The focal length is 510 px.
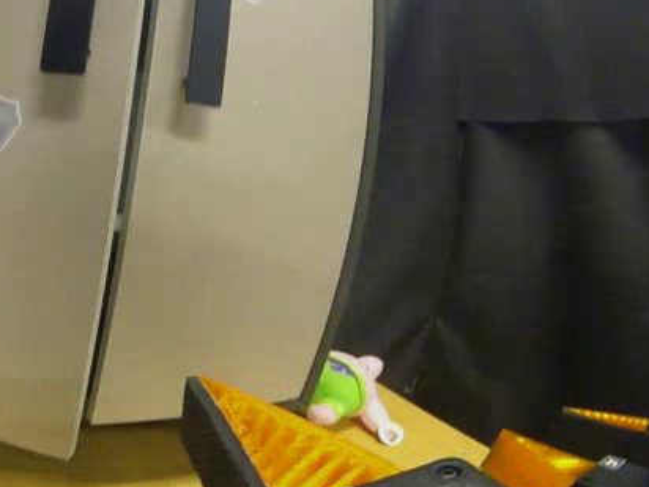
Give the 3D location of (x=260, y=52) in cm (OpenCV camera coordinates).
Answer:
(-4.0, -16.0, 35.4)

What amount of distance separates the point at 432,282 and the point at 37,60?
1144 millimetres

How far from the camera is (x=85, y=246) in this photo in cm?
27.7

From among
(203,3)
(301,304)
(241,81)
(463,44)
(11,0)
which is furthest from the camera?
(463,44)

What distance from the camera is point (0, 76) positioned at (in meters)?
0.247

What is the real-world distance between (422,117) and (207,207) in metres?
0.874

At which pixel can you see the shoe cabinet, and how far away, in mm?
[103, 71], 260 mm

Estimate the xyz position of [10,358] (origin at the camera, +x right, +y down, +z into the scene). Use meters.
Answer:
(-0.198, 0.096, 0.281)

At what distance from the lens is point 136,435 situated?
0.555 meters

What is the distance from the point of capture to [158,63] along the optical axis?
291mm

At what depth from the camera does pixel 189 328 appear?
1.206 ft

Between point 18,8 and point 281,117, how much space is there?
21.6 centimetres

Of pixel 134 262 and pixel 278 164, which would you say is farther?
pixel 278 164

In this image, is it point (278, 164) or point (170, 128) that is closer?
point (170, 128)

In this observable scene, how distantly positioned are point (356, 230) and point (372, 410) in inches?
14.76

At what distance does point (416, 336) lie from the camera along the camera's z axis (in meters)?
1.310

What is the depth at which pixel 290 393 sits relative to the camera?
1.584 ft

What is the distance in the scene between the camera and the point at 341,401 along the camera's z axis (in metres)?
0.687
